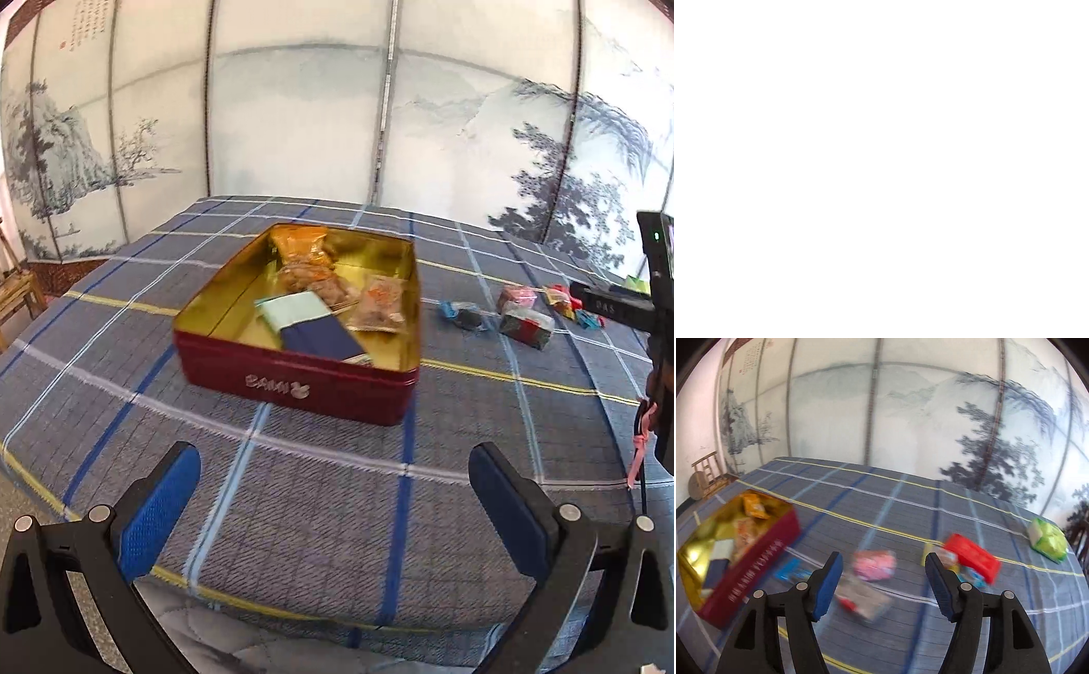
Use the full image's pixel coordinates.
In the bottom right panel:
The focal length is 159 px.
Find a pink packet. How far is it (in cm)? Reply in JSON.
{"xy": [875, 565], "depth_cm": 17.9}
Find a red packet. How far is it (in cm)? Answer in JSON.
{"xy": [972, 558], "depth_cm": 21.8}
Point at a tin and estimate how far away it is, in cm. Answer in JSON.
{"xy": [753, 560], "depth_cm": 14.7}
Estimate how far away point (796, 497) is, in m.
0.33
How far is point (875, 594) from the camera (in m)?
0.15
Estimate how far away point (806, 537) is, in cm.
23.8
